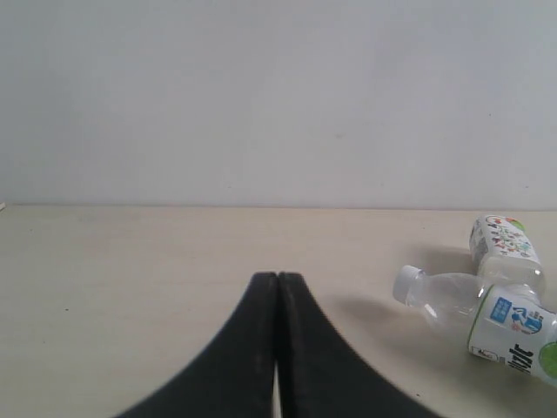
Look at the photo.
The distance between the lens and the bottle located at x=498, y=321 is 352 mm.
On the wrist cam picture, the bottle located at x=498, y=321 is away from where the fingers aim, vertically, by 152 mm down.
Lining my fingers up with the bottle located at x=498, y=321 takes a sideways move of 178 mm right.
